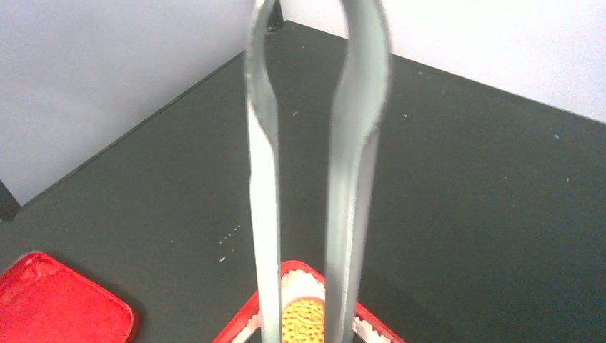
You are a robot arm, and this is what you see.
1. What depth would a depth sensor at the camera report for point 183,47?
It's about 0.53 m away.
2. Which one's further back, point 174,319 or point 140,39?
I think point 140,39.
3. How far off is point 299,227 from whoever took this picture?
Approximately 0.34 m.
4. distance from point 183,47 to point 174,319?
Roughly 0.44 m in a straight line.
